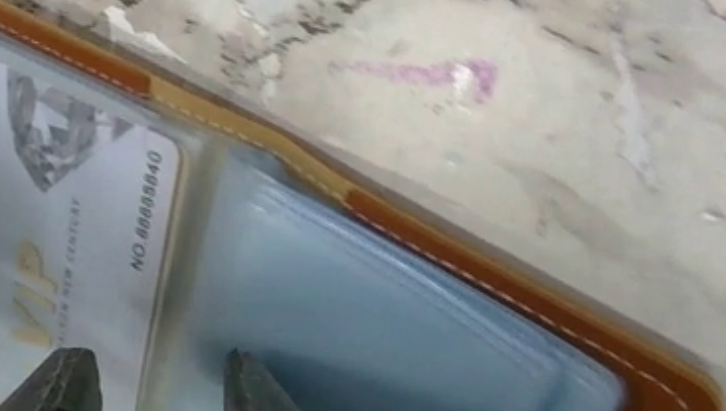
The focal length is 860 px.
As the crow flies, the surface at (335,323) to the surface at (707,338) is 5.2 cm.
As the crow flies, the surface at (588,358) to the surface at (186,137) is 7.3 cm.
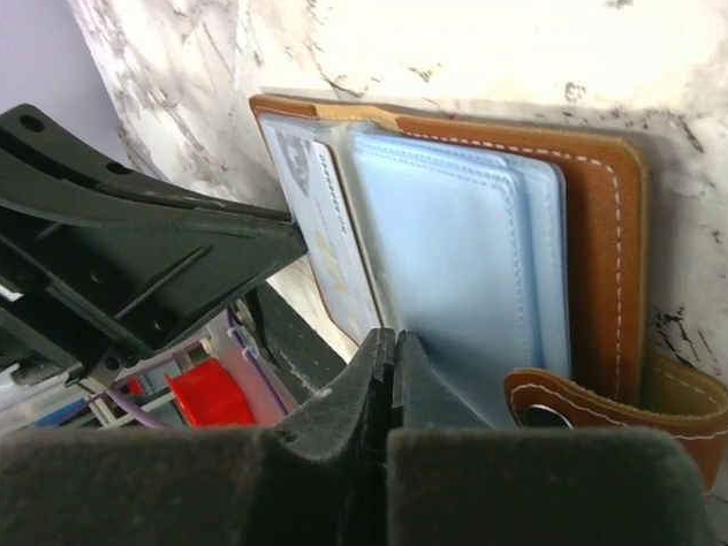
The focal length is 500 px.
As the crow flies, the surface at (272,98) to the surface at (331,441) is 13.8 cm.
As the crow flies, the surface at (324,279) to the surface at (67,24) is 53.9 cm.
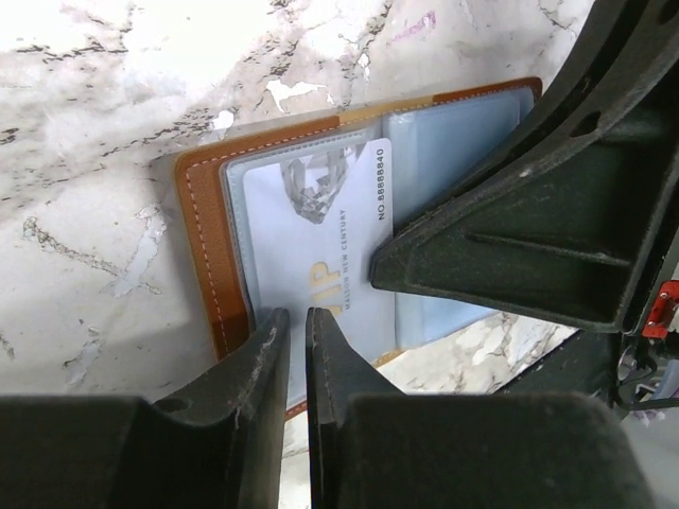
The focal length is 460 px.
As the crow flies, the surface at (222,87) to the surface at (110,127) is 3.2 cm.
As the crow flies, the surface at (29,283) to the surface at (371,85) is 12.0 cm.
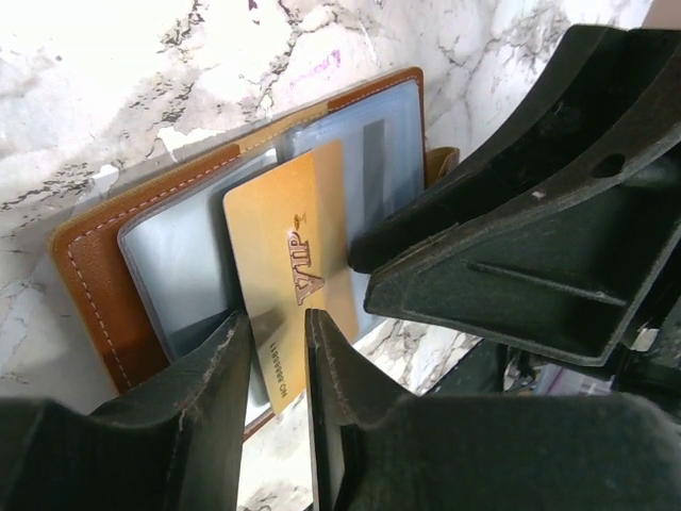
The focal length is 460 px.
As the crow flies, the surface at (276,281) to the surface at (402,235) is 5.6 cm.
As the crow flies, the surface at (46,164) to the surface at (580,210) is 14.7 cm.
